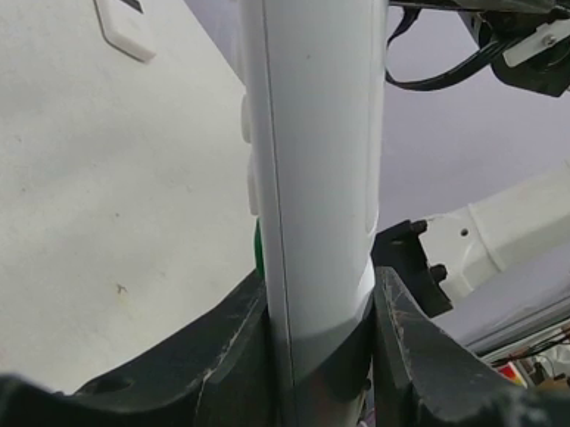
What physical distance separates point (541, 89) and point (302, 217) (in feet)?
0.771

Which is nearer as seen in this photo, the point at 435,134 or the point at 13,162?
the point at 13,162

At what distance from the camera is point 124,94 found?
0.517 meters

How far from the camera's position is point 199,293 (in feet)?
1.506

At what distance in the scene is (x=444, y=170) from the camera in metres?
0.760

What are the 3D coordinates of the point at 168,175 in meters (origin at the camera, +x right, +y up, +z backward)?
(-0.098, 0.032, -0.508)

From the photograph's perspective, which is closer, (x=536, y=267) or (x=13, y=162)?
(x=13, y=162)

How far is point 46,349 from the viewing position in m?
0.326

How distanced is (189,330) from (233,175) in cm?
51.0

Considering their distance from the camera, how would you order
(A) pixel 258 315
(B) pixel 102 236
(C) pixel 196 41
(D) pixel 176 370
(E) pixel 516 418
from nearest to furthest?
(E) pixel 516 418
(D) pixel 176 370
(A) pixel 258 315
(B) pixel 102 236
(C) pixel 196 41

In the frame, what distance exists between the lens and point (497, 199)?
0.460 meters

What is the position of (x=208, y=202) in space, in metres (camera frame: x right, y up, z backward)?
(-0.068, 0.010, -0.538)

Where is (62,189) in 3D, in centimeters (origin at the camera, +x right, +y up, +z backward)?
(-14.6, 1.6, -39.8)

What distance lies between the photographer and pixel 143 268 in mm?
422

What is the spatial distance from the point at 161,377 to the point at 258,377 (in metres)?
0.027

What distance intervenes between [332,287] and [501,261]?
38.6 centimetres

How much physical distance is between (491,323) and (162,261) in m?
0.546

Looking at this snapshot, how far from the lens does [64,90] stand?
45.3cm

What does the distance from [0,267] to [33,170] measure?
0.080 meters

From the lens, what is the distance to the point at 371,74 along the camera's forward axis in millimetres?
87

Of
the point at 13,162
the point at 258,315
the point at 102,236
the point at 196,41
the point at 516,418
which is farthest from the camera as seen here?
the point at 196,41

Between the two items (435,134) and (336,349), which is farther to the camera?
(435,134)

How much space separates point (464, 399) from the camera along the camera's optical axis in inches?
2.63
